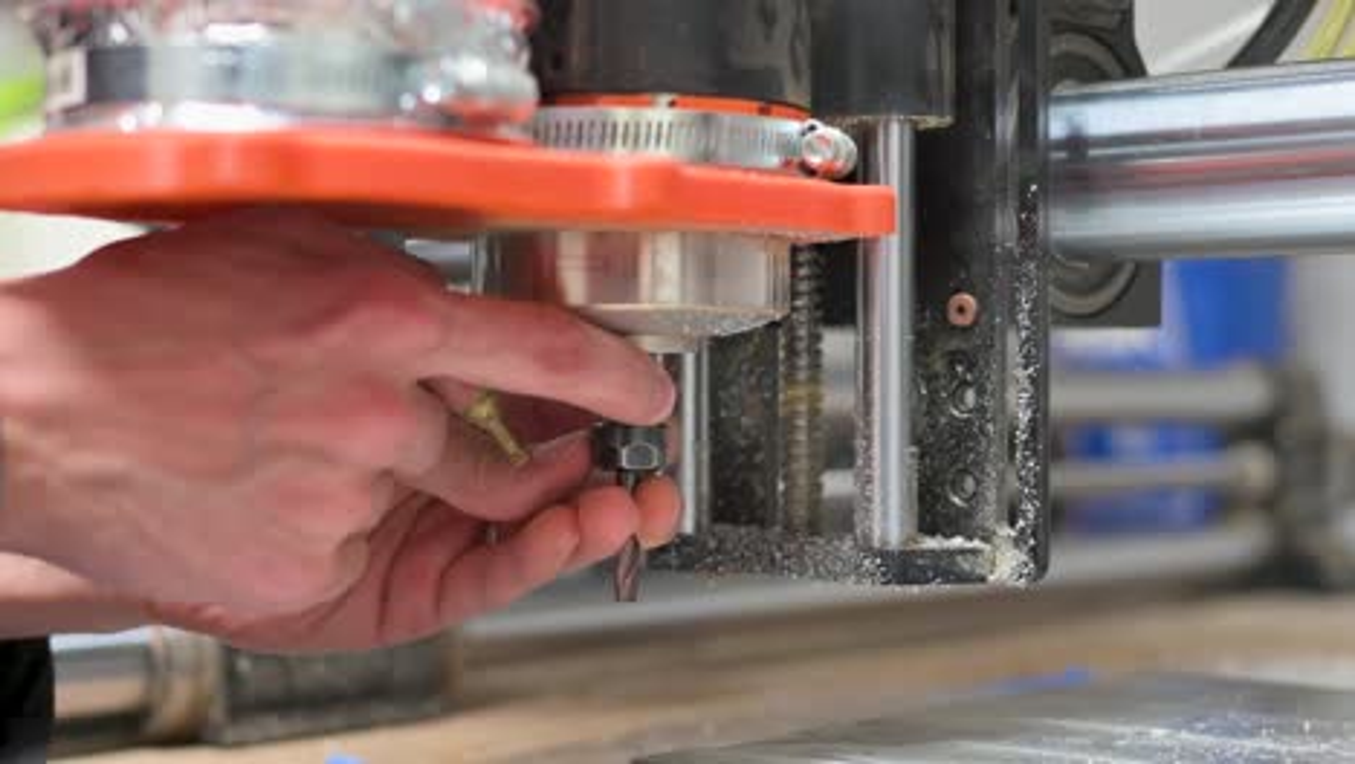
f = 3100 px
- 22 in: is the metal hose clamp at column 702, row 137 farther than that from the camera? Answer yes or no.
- yes
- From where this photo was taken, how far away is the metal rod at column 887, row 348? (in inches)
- 32.3 in
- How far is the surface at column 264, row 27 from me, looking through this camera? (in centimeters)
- 64.2 cm
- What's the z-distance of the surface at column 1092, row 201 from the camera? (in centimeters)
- 86.1 cm
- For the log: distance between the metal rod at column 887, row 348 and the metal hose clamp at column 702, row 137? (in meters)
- 0.137 m
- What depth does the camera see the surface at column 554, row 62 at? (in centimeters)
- 71.8 cm
